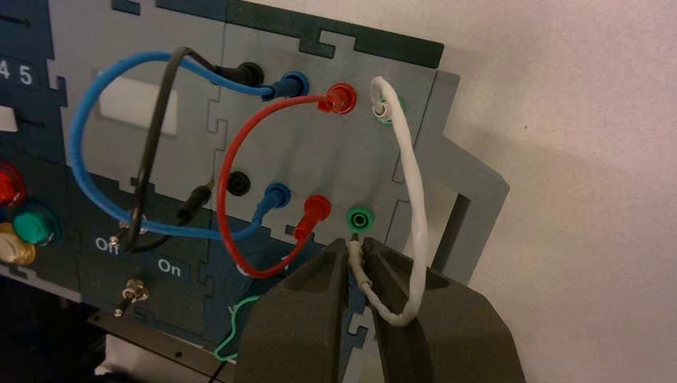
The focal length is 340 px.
between point (431, 279) and point (31, 105) which is further from camera
Answer in a sentence.
Of point (431, 279) and point (31, 105), the more remote from the camera is point (31, 105).
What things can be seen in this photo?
Panel, coloured wires, sockets, buttons, toggle switch, gripper
Point (31, 105) and point (69, 55): distance? Round it. Answer in a sentence.
The distance of point (31, 105) from point (69, 55) is about 4cm.
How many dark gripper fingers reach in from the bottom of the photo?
There are two gripper fingers.
how about the box handle at (471, 207), is it farther than 38cm from the camera
No
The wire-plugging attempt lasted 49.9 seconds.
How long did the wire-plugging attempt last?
49.9 seconds
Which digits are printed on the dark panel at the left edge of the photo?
4 and 5
What distance separates point (25, 214) from the camera? Round it. Answer in a sentence.
Seen from the camera, point (25, 214) lies at a depth of 21cm.
